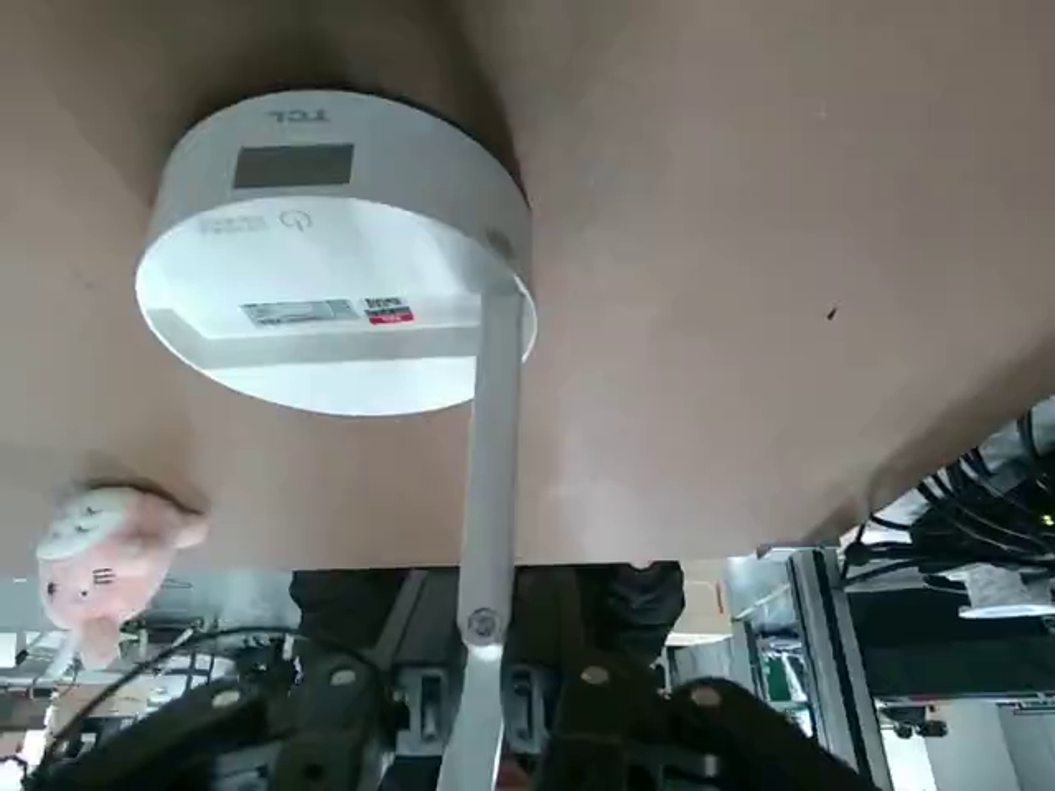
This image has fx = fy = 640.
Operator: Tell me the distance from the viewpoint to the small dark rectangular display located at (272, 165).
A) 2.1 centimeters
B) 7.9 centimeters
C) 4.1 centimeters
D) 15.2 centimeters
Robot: D)
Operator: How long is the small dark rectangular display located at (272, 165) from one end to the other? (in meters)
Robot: 0.028 meters
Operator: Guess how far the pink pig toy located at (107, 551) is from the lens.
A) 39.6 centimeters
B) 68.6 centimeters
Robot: A)
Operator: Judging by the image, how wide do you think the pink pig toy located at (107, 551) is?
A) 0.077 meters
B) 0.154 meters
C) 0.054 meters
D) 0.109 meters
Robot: A)
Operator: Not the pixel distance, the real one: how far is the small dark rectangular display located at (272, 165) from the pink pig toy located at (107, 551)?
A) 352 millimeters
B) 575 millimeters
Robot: A)
